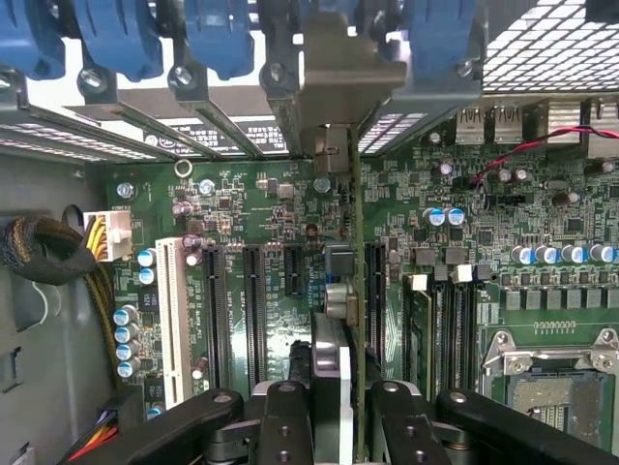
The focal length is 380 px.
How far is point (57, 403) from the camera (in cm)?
16.4
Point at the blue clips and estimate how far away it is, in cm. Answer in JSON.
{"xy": [218, 33], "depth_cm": 6.9}
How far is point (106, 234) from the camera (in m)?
0.17
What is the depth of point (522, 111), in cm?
17.3
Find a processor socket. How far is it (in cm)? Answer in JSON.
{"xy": [551, 388], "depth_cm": 19.9}
